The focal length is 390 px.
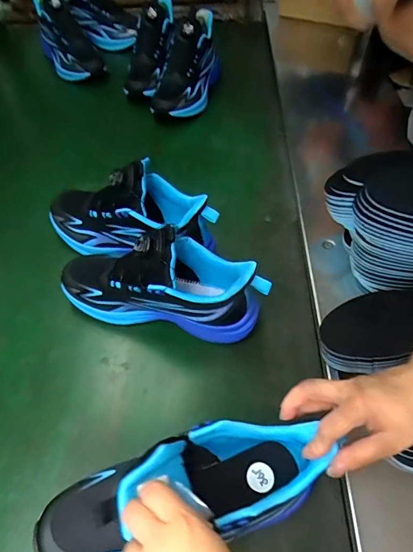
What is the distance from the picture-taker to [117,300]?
0.49 meters

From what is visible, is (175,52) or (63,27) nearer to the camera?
(175,52)

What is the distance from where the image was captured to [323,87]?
1216 mm

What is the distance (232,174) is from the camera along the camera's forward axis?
741mm

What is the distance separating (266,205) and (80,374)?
1.299 ft

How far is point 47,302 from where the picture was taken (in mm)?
564

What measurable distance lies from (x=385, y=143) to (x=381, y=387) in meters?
0.98

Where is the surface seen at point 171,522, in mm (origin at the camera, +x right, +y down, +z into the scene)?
(-23, 162, 258)

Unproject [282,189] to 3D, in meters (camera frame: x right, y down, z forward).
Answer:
(0.132, -0.150, 0.686)

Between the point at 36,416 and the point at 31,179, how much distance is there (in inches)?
17.81

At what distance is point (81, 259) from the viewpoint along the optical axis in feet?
1.76

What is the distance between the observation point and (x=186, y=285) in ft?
1.79

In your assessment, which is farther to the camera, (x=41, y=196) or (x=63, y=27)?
(x=63, y=27)

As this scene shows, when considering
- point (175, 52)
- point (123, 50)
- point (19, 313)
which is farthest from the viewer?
point (123, 50)

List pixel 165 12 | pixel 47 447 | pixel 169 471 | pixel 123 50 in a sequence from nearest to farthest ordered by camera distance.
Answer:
pixel 169 471, pixel 47 447, pixel 165 12, pixel 123 50

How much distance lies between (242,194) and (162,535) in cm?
55.4

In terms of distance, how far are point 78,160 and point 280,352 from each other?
52.4 cm

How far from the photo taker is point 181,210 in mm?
561

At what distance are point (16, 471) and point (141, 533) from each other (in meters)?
0.24

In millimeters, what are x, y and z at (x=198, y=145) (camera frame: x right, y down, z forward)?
(-17, -260, 790)

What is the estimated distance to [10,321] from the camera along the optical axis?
0.56 metres

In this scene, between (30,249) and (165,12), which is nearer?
(30,249)

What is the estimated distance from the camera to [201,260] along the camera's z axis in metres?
0.49
